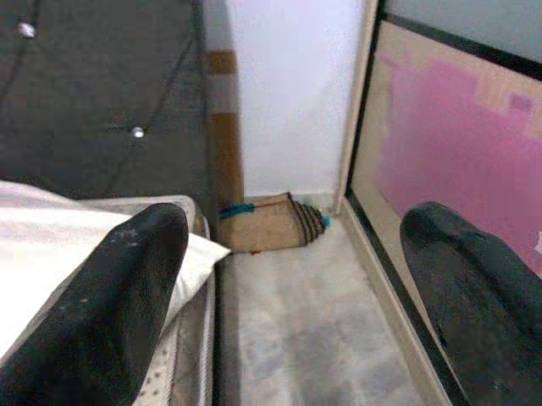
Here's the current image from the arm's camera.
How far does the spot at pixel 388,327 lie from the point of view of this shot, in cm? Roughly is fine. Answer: 92 centimeters from the camera.
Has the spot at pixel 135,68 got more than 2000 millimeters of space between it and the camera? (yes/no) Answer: no
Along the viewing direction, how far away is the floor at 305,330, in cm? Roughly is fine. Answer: That's 90 centimeters.
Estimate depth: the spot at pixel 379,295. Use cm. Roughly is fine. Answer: The spot at pixel 379,295 sits about 98 centimeters away.
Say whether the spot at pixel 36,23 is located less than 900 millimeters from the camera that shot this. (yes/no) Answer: yes
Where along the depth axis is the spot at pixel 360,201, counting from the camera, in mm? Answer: The depth is 1133 millimeters.
